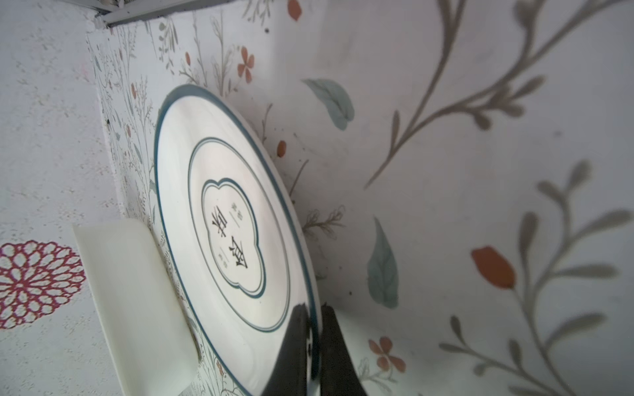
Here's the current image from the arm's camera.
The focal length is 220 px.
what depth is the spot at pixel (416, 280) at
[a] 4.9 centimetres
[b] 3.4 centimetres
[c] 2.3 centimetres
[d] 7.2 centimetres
[d]
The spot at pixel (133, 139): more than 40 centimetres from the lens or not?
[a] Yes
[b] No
[b]
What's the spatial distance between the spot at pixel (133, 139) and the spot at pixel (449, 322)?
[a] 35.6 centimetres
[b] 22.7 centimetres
[a]
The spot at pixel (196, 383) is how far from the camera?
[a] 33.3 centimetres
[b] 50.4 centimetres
[a]
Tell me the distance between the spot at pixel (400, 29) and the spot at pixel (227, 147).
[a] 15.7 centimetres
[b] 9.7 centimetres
[b]
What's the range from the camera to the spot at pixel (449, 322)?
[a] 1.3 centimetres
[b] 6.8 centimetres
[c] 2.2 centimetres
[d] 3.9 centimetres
[b]
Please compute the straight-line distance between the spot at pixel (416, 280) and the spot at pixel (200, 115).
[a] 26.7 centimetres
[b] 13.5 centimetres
[b]
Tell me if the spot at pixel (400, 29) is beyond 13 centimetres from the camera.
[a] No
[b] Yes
[a]
